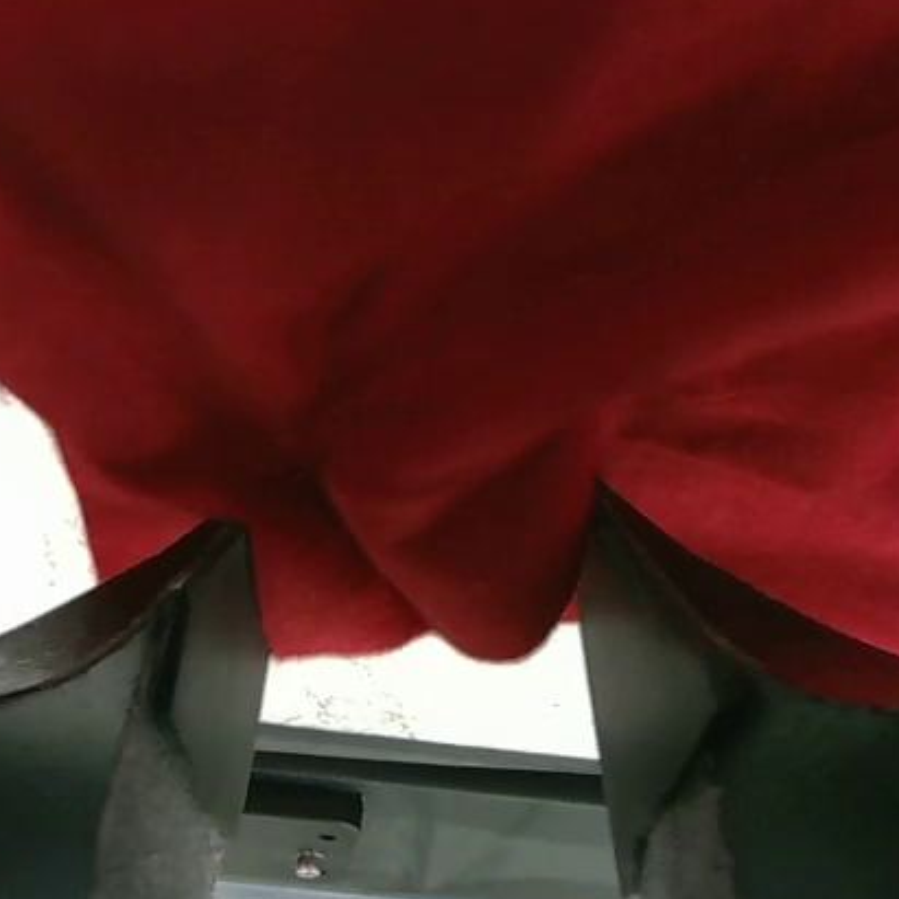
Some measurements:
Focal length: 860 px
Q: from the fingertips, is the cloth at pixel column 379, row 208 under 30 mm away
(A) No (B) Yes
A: (A)
